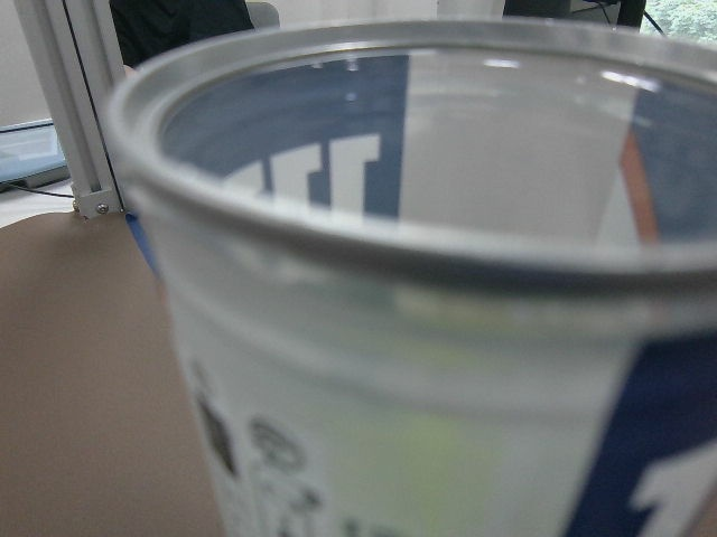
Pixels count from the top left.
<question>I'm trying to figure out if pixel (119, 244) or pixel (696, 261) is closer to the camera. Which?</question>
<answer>pixel (696, 261)</answer>
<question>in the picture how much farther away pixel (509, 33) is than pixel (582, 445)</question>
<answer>84 millimetres</answer>
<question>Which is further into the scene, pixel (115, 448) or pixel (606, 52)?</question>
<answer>pixel (115, 448)</answer>
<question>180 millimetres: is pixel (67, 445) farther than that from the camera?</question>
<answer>yes</answer>
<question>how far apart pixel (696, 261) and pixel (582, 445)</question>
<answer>37 millimetres</answer>
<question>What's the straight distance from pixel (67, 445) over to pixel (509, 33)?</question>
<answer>281 millimetres</answer>
